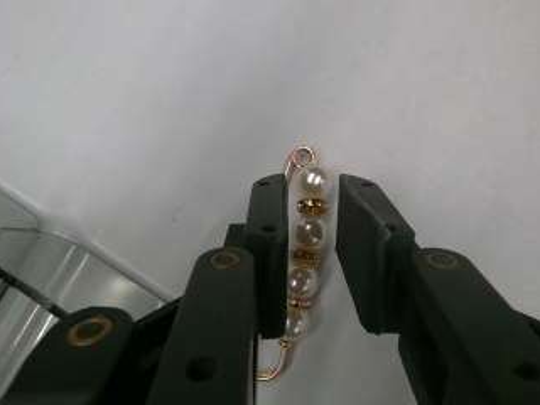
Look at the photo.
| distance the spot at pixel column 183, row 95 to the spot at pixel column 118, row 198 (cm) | 4.4 |
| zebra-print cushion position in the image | Not found. |
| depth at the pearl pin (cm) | 10.6 |
